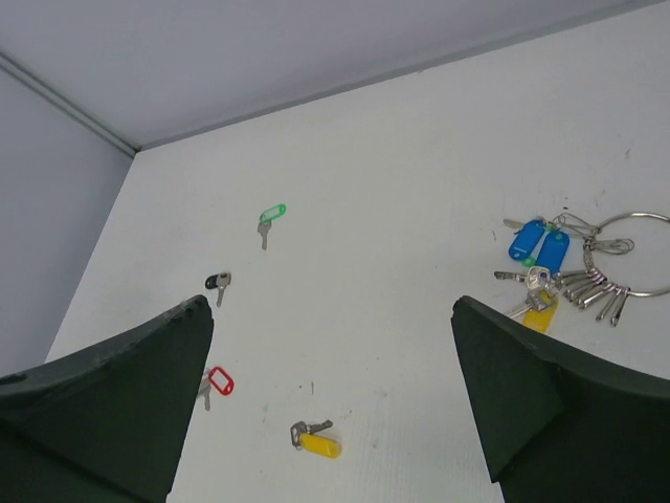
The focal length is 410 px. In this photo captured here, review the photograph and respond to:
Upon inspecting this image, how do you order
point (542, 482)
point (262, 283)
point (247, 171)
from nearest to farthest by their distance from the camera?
1. point (542, 482)
2. point (262, 283)
3. point (247, 171)

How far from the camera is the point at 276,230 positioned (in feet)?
1.995

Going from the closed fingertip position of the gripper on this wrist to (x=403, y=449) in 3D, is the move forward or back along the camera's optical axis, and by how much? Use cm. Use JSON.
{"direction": "forward", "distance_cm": 24.3}

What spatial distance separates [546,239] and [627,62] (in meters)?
0.229

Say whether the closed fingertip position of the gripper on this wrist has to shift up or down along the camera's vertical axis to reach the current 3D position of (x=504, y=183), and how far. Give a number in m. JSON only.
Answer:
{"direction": "up", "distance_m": 0.097}

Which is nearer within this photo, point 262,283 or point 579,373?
point 579,373

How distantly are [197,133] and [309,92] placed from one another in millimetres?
285

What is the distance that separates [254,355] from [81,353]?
45.4 centimetres

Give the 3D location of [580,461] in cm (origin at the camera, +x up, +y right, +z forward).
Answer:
(-3.7, 4.4, 7.3)

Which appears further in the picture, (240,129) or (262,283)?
(240,129)

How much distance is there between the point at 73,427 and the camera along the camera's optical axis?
0.230 ft

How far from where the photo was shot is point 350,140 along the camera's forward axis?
609 mm

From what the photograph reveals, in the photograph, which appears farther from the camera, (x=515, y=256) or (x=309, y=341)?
(x=309, y=341)

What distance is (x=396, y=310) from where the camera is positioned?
0.457 m

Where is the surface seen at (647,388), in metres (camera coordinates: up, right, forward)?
(-0.022, 0.051, 0.066)

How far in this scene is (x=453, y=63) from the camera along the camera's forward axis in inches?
22.51

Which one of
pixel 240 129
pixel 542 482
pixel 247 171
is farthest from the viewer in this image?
pixel 240 129

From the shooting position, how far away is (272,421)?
1.560ft

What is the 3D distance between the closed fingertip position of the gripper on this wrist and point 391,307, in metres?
0.322

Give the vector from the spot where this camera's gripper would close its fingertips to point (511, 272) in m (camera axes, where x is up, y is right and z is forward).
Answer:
(-0.001, 0.178, 0.260)

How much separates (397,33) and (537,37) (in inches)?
7.40

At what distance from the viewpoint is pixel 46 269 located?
835 mm

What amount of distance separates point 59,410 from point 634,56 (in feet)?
1.912

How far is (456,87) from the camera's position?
21.67 inches

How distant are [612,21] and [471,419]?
481 mm

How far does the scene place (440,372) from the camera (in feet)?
1.330

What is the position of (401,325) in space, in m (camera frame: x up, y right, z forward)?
(-0.078, 0.071, 0.447)
